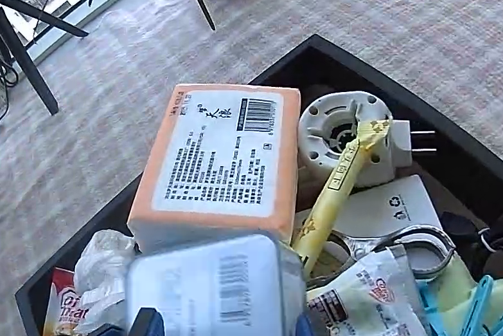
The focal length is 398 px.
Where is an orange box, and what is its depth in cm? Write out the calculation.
Position in the image: (220, 166)
Edges: (147, 164), (297, 167)
Span in pixels = √((297 − 147)² + (167 − 164)²) = 150 px
Physical span ≈ 8.1 cm
Depth = focal length × physical span ÷ span in pixels = 398 × 8.1 ÷ 150 = 21.5 cm
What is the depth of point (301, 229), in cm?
19.5
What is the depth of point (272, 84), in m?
0.28
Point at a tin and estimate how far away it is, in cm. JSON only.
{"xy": [214, 302], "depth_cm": 13.7}
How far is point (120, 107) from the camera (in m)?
0.40
